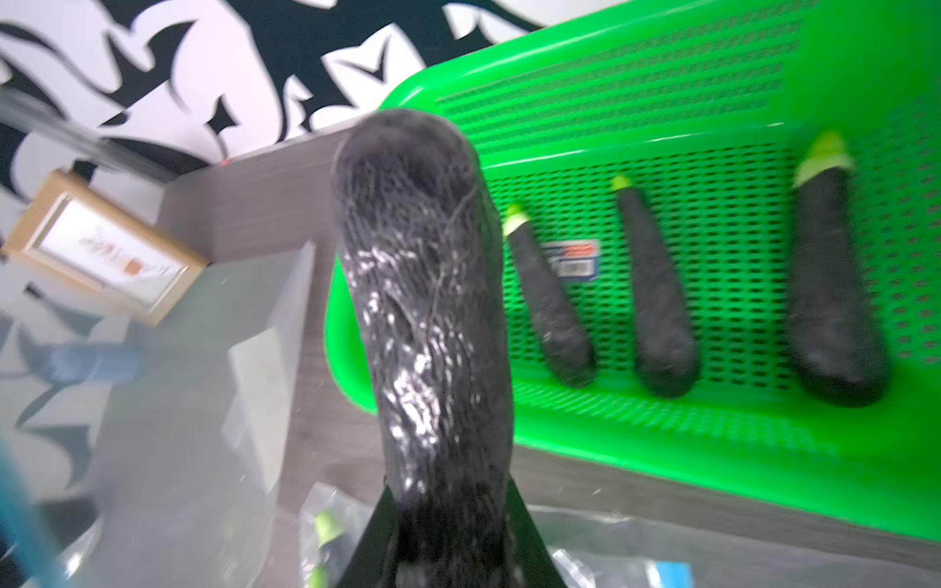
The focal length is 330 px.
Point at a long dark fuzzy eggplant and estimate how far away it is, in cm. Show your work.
Position in the image: (664, 341)
Endpoints: (649, 210), (671, 397)
Apparent span = √((671 - 649)² + (397 - 210)²) = 188 px
Real span ≈ 12.7 cm
Distance from the camera = focal length × real span / apparent span = 330 × 12.7 / 188 = 22.3 cm
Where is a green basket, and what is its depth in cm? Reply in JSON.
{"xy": [691, 96], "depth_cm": 24.1}
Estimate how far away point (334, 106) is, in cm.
45.6
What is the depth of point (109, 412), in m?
0.58
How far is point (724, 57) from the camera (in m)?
0.21
